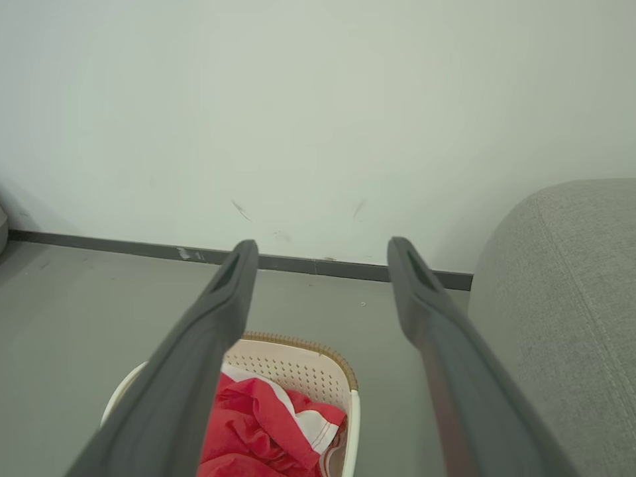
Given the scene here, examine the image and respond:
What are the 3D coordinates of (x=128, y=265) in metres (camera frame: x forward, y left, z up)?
(0.826, 0.492, -0.070)

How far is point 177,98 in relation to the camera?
54.7 cm

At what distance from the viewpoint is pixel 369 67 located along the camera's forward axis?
449 millimetres

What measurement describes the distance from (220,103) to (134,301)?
48.7cm

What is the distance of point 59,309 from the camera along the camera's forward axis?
0.725m

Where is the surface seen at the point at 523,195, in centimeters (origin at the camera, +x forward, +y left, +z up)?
(51.1, -31.6, 6.7)

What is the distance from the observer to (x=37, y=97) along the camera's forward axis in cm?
61.3

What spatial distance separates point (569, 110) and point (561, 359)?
34.3 centimetres

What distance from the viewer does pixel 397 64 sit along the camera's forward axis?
43.9 cm

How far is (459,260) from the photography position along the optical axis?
622 millimetres

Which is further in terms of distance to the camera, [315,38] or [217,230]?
[217,230]

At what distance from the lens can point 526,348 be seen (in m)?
0.284

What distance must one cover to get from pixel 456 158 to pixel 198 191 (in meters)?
0.489

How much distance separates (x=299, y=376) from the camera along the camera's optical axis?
1.580ft

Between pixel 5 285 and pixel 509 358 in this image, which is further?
pixel 5 285

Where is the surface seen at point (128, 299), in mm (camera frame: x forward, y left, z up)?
(731, 436, -140)

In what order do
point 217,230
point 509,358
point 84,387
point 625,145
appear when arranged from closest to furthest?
1. point 509,358
2. point 625,145
3. point 84,387
4. point 217,230

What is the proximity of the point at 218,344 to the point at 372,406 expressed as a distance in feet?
1.655

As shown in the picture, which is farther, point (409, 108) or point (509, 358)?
point (409, 108)

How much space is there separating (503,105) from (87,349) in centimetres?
84.1

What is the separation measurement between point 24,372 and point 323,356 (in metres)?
0.616

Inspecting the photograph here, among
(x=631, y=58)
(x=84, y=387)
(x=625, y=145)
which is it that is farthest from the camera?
(x=84, y=387)

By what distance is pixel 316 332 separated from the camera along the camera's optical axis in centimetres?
62.2
